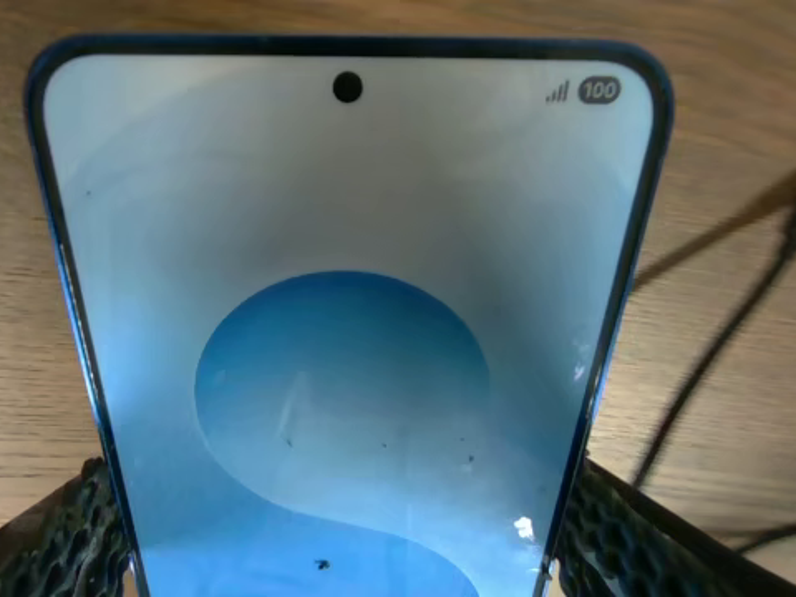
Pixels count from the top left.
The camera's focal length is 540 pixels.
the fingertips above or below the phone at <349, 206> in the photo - below
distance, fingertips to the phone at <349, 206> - 5 centimeters
